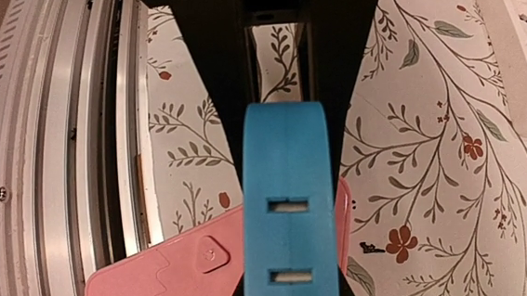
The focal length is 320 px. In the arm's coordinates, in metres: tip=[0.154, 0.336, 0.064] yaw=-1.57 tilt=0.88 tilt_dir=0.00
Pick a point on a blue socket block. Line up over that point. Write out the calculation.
Blue socket block: pixel (290, 235)
Going straight down, the gripper lands at: (292, 271)
Error right in the picture ≈ -0.001 m
Error up in the picture ≈ 0.010 m
Picture right, in the arm's axes = (cos(yaw), sin(yaw)) = (cos(-1.57), sin(-1.57)) = (0.001, -1.000)
Picture up, in the arm's axes = (-sin(yaw), cos(yaw)) = (1.000, 0.001)
Move = error right × picture right + error up × picture up = -0.001 × (0.001, -1.000) + 0.010 × (1.000, 0.001) = (0.010, 0.001) m
Goal = tip + move = (0.154, 0.336) + (0.010, 0.001) = (0.164, 0.337) m
Length of the move = √(0.010² + 0.001²) = 0.010 m
Already lined up (within 0.02 m)? 0.010 < 0.02, so yes
